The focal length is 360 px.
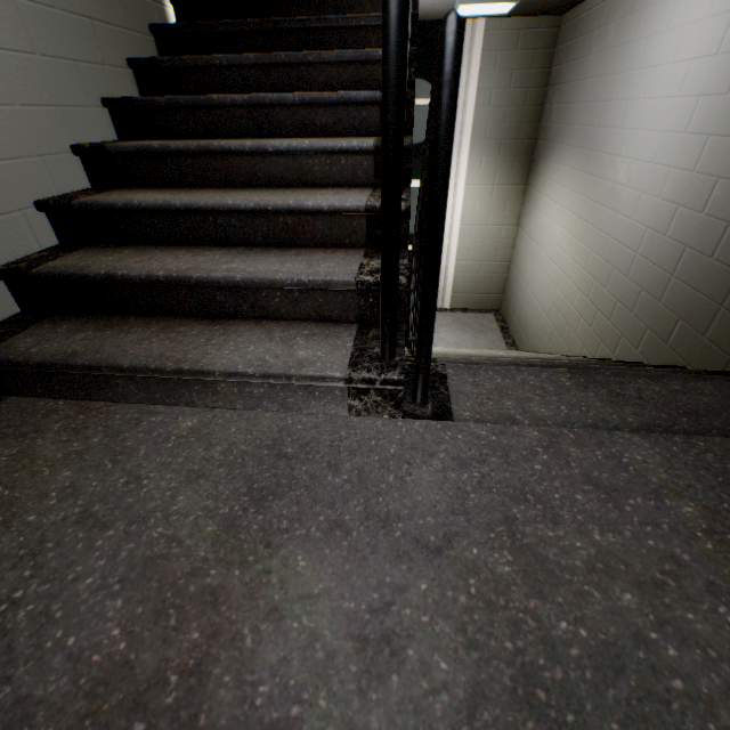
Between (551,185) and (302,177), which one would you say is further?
(551,185)

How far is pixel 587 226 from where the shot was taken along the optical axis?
3.05 m

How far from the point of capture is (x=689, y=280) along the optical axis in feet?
6.38

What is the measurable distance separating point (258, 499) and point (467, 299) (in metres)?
5.25

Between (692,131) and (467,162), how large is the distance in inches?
117

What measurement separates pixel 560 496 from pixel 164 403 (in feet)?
3.98

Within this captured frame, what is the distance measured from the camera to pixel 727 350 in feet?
5.58

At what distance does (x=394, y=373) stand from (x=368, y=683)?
0.68 m

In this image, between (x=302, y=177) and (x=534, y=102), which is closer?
(x=302, y=177)

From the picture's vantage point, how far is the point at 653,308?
222 cm

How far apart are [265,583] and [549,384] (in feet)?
3.51

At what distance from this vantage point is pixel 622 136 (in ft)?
8.59

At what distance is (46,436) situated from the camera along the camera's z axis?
1.11 metres

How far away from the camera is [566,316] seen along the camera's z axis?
11.1 ft

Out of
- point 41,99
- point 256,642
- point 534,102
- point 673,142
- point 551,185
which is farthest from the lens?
point 534,102

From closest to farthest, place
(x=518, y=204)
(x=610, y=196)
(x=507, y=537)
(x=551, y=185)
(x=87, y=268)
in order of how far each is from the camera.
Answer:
1. (x=507, y=537)
2. (x=87, y=268)
3. (x=610, y=196)
4. (x=551, y=185)
5. (x=518, y=204)

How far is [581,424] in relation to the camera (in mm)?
1112

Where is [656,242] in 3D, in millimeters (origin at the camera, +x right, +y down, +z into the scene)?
(1767, -743, 2213)

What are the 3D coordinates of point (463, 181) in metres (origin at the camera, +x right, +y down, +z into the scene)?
(1.28, -2.37, 4.72)

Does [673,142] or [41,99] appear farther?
[673,142]

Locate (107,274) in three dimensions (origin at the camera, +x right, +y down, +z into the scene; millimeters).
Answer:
(-899, -317, 1276)

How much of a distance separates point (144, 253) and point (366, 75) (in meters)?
1.42

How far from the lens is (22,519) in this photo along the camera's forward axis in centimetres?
88
